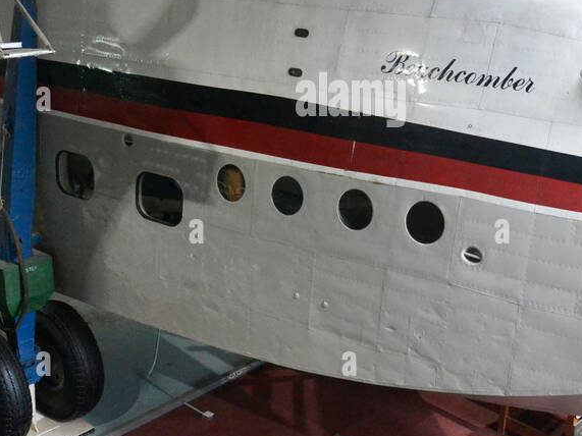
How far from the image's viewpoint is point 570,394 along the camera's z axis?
23.3ft

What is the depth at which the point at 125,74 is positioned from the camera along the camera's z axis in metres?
8.56

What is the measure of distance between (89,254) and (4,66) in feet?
6.69

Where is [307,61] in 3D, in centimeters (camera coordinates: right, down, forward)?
(13, -120, 757)

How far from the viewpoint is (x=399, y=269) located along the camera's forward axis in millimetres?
7362

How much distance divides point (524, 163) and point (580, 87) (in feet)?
2.17

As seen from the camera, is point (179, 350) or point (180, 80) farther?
point (179, 350)

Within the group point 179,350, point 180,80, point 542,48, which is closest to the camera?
point 542,48

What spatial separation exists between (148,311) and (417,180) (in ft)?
9.81

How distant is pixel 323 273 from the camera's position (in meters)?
7.72

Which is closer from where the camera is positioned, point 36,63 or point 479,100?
point 479,100

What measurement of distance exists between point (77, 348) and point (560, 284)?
5.16m

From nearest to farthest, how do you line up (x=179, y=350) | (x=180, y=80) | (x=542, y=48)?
(x=542, y=48)
(x=180, y=80)
(x=179, y=350)

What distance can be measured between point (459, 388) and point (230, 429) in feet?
12.5

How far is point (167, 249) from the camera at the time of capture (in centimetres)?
863

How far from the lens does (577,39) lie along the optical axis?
689cm

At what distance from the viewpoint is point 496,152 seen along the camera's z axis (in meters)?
6.90

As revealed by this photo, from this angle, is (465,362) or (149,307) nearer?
(465,362)

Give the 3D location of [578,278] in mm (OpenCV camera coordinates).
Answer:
(1980, 418, 6795)

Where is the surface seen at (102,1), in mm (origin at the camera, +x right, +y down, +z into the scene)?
(-1639, -1889, 8666)

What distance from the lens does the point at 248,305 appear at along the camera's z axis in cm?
819

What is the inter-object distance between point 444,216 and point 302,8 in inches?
77.7

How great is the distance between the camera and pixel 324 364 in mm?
7856
